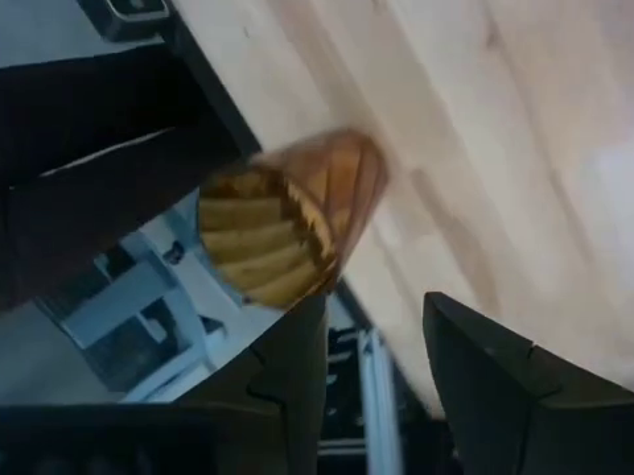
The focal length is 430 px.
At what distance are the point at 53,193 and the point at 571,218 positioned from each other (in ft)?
2.03

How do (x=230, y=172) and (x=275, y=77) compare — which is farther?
(x=275, y=77)

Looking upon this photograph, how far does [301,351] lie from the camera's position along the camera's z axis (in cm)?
7.3

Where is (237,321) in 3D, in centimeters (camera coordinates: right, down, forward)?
(-30.5, 32.4, 169.3)

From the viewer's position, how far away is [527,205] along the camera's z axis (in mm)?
266

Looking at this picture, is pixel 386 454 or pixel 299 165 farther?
pixel 386 454

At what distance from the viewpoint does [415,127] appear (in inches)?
10.95

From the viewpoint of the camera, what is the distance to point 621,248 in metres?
0.25

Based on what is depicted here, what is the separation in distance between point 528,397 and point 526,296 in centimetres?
26.3

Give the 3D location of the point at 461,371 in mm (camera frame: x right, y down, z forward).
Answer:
(28, 26, 83)

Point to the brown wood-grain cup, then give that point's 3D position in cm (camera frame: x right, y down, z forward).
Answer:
(288,238), at (-1.7, 0.0, 26.9)

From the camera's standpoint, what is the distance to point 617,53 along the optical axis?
0.21m

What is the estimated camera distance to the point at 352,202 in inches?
9.51

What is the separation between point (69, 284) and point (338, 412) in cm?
82.0

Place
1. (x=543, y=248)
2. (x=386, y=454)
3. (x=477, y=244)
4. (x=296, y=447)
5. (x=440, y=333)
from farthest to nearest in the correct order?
(x=386, y=454) → (x=477, y=244) → (x=543, y=248) → (x=440, y=333) → (x=296, y=447)

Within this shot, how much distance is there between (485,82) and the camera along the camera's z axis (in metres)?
0.25

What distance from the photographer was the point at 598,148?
23.3 cm

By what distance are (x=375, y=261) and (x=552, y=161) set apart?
14.9 cm
